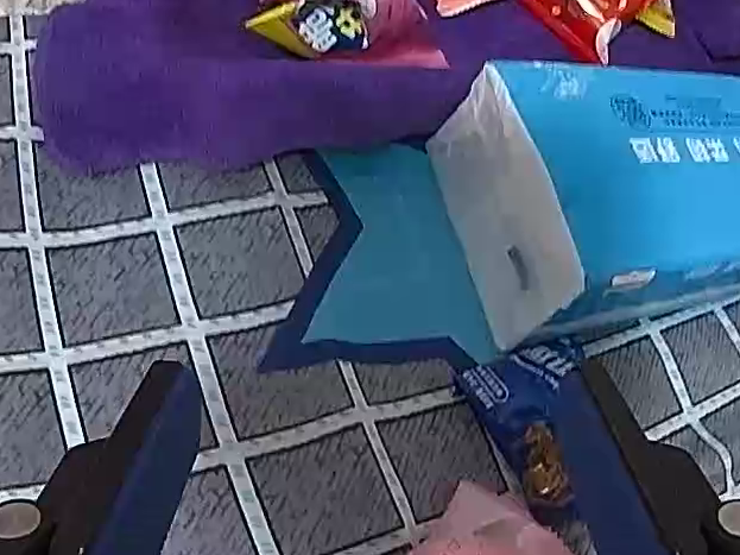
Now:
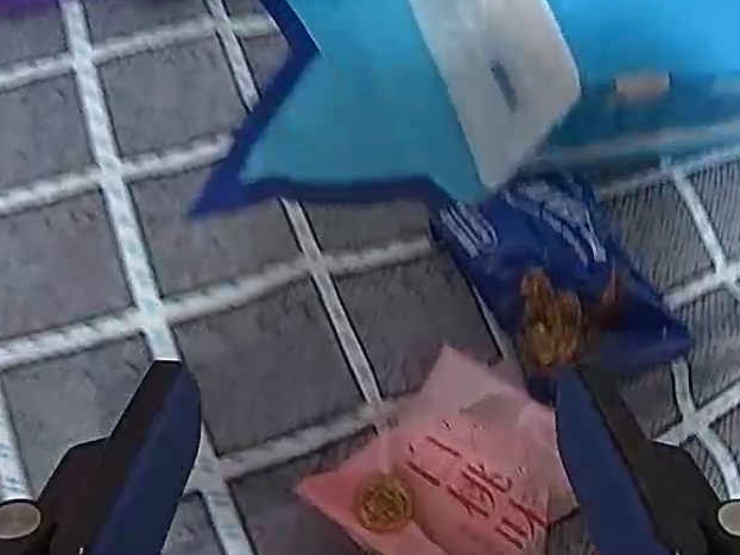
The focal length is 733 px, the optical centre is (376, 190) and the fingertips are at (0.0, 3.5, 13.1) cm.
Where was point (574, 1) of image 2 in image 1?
[581, 204]
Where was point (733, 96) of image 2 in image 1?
[705, 276]
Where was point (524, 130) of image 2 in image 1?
[534, 308]
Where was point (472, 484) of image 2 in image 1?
out of view
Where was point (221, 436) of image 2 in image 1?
[288, 550]
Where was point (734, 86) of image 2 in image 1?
[707, 269]
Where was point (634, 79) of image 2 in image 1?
[626, 275]
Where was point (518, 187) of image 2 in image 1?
[525, 351]
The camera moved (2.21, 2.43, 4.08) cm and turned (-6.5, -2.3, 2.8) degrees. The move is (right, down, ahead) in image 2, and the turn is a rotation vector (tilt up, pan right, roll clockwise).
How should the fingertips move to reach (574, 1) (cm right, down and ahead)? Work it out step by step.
Same point in image 1: (581, 204)
Lens distortion: too large to triangulate
Depth ≈ 17.0 cm
Right of the camera ≈ 4.8 cm
Down from the camera ≈ -4.6 cm
Offset = (right, down, depth) - fingertips = (4.8, -4.6, 17.0) - (0.0, 3.5, 13.1) = (4.8, -8.1, 3.9) cm
Between the fingers? no
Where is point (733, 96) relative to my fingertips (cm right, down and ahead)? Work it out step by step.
Same point in image 1: (705, 276)
Lens distortion: too large to triangulate
Depth ≈ 19.2 cm
Right of the camera ≈ 10.3 cm
Down from the camera ≈ -2.7 cm
Offset = (right, down, depth) - fingertips = (10.3, -2.7, 19.2) - (0.0, 3.5, 13.1) = (10.3, -6.2, 6.1) cm
Between the fingers? no
